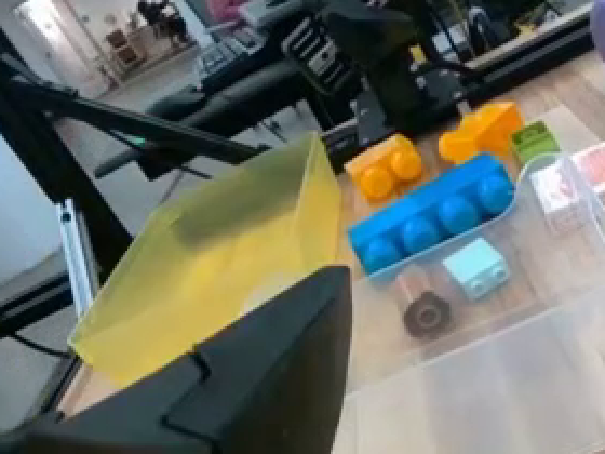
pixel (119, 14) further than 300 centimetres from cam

yes

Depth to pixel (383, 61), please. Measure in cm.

roughly 71.2 centimetres

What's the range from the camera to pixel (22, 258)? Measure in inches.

roughly 187.6 inches

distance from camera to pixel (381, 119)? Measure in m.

roughly 0.765 metres

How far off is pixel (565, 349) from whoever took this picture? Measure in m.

roughly 0.261 metres

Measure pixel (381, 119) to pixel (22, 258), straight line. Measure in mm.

roughly 4382 millimetres

